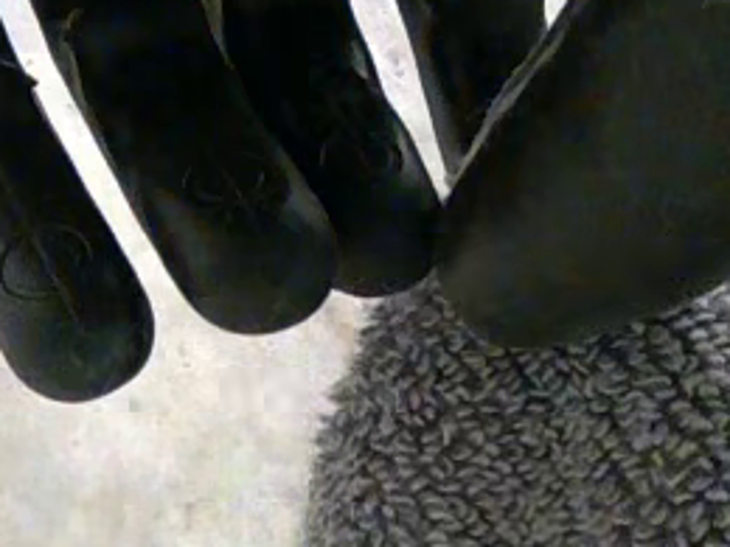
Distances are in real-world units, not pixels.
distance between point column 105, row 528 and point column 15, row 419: 74 millimetres
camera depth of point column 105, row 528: 540 millimetres
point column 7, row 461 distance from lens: 547 millimetres
